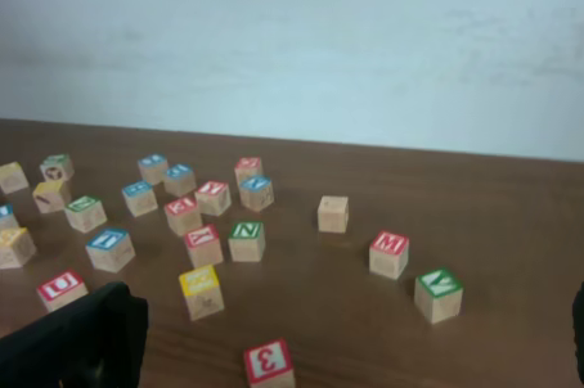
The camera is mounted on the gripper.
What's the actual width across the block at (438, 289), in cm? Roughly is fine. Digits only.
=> 4
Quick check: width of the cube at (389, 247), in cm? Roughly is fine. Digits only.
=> 4
